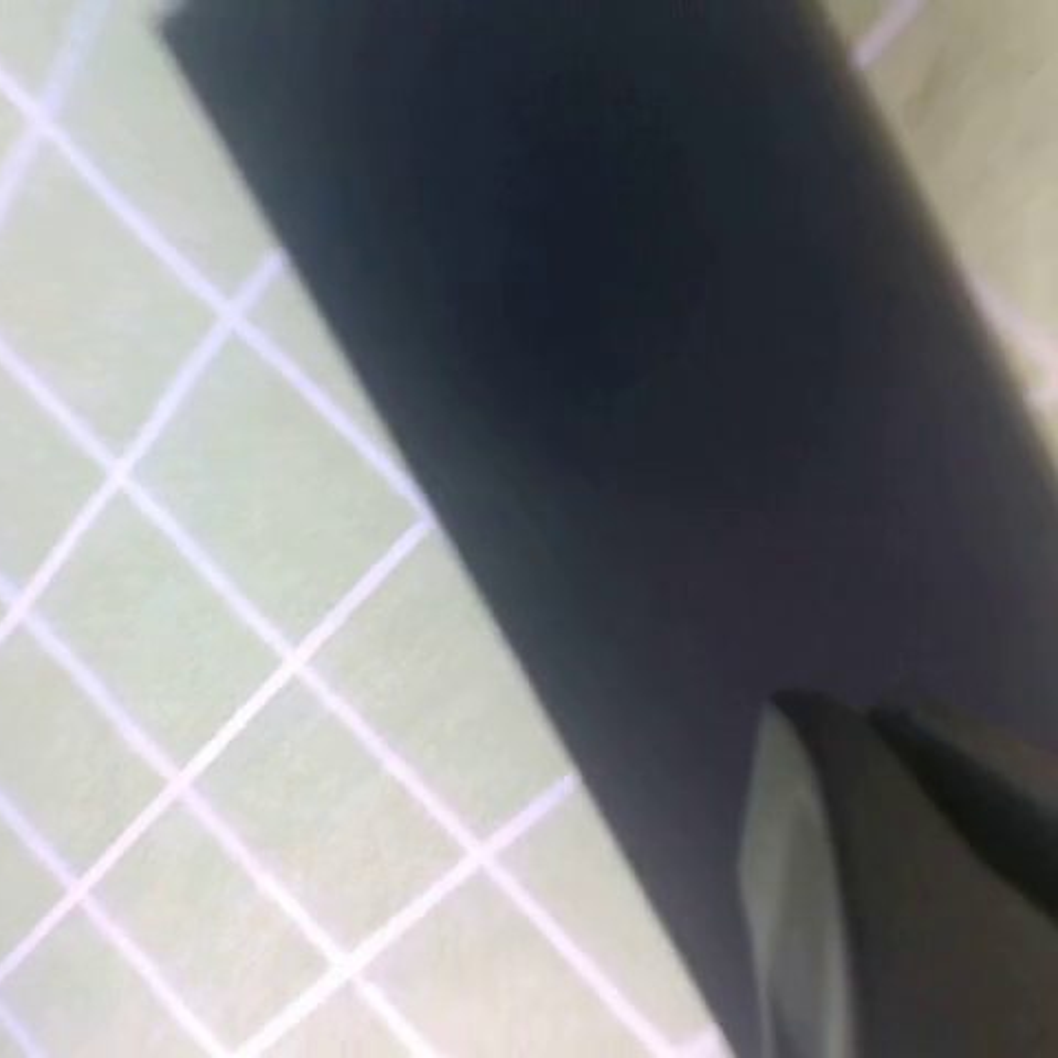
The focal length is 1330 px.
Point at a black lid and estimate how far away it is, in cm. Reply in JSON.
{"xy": [640, 419], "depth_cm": 20.1}
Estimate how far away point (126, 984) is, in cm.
28.1
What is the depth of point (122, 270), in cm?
23.2
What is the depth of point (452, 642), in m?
0.227
